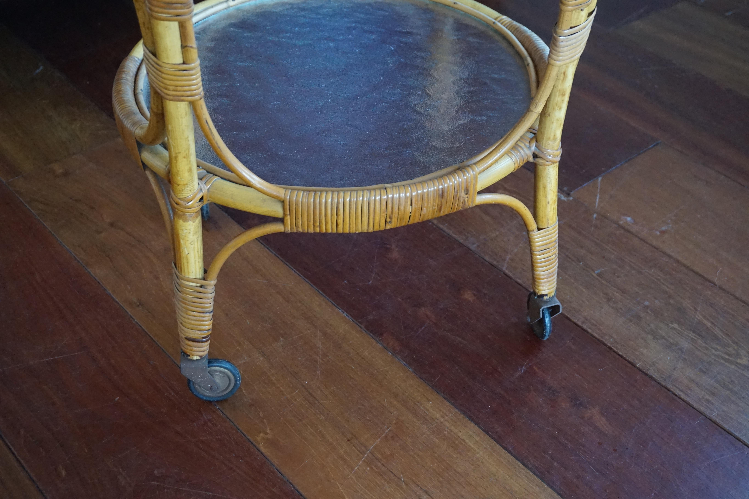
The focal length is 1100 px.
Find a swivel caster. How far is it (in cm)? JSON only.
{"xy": [210, 378], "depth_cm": 96.5}
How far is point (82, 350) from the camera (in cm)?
102.7
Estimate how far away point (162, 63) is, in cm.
78.6
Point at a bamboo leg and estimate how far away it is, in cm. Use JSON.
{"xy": [184, 205], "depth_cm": 85.2}
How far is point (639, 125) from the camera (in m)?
1.330
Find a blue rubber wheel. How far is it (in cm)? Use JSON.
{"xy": [222, 379], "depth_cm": 97.7}
